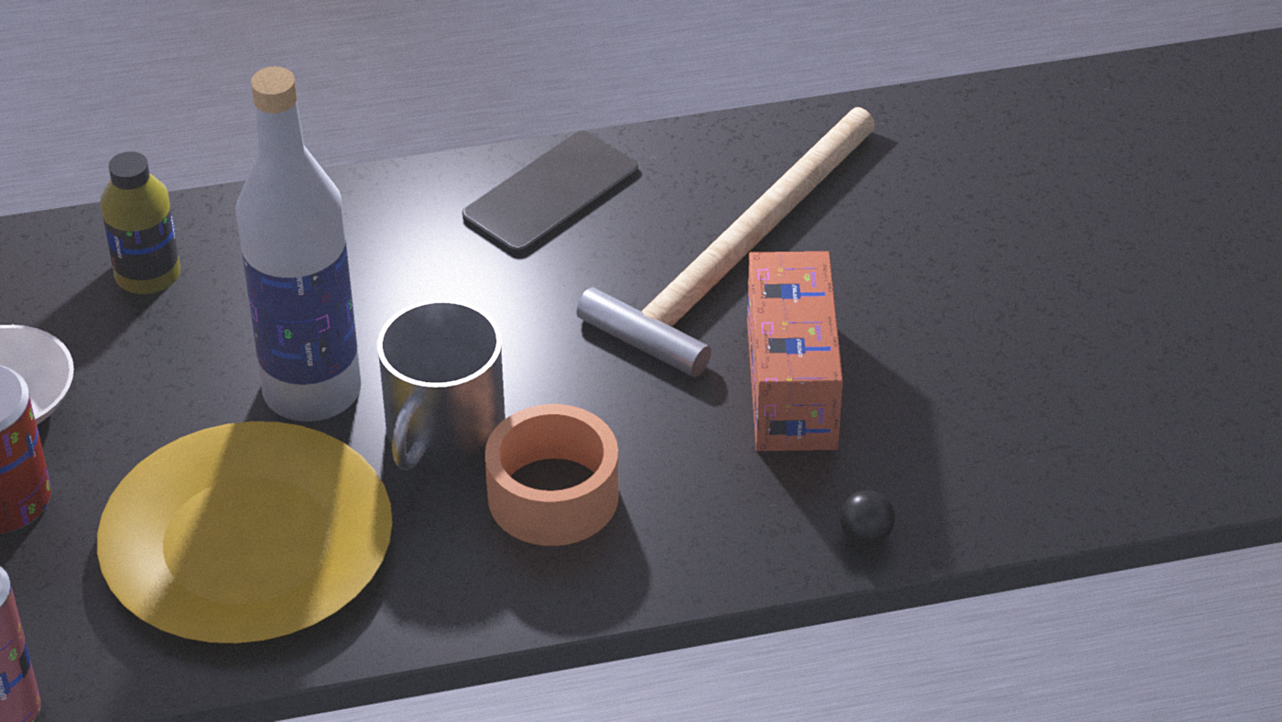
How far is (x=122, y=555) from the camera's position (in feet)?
6.374

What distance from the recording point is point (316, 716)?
2.902m

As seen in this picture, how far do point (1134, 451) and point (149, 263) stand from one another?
0.775m

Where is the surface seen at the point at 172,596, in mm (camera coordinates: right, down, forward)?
(-332, 167, 1921)

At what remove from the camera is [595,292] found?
211.4 cm

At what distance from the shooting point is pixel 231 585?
1.935 metres

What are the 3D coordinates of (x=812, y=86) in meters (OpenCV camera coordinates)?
(0.231, -0.368, 3.641)

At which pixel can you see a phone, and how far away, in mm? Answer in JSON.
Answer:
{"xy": [549, 191], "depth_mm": 2224}

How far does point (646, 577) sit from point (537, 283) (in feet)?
1.041

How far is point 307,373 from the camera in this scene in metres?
2.017

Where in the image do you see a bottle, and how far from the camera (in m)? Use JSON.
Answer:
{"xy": [139, 226], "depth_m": 2.102}

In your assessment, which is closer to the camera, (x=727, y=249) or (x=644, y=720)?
(x=727, y=249)

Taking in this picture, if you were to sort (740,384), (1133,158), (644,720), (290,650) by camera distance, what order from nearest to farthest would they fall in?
1. (290,650)
2. (740,384)
3. (1133,158)
4. (644,720)

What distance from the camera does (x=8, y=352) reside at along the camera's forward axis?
2.086 metres

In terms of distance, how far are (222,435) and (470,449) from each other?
18.6 cm

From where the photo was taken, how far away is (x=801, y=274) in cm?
205.7

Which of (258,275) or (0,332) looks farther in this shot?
(0,332)

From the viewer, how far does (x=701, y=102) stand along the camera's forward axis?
3.619 m

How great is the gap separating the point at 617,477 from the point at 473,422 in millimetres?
114
